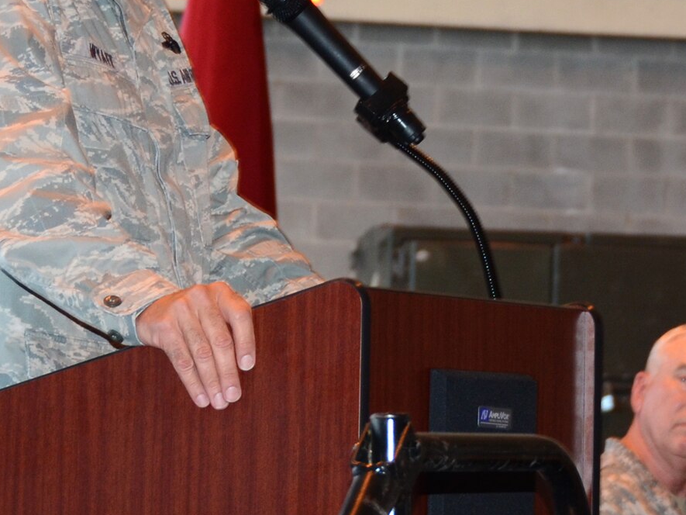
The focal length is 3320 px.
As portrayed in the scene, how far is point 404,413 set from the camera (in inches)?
87.0

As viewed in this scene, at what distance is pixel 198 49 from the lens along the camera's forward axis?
752 centimetres

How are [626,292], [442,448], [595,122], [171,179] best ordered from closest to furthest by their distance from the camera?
1. [442,448]
2. [171,179]
3. [626,292]
4. [595,122]

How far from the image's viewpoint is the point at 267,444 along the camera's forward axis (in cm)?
221

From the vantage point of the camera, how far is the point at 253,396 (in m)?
2.22

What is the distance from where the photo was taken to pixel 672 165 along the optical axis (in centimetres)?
1156

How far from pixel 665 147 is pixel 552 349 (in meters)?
8.92

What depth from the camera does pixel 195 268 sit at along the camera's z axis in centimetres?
317

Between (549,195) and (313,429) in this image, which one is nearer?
(313,429)

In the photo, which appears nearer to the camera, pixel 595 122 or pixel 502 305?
pixel 502 305

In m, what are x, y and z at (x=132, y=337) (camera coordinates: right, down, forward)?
(-0.15, 0.06, 2.38)

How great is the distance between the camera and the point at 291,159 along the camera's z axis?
1134cm

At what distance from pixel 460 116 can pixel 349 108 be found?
385mm

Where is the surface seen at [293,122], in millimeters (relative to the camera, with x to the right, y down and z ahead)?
(-170, -463, 11359)

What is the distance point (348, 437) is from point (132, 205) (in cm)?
98

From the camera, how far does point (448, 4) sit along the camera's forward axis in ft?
36.6

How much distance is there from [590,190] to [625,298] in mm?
1735

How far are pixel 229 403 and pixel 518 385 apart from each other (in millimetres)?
384

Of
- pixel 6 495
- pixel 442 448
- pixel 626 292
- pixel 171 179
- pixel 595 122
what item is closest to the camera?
pixel 442 448

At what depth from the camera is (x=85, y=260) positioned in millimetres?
2488

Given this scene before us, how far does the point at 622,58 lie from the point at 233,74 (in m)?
4.33

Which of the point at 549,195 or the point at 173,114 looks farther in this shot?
the point at 549,195

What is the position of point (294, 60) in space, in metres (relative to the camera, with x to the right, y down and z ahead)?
(-0.17, -0.68, 11.39)
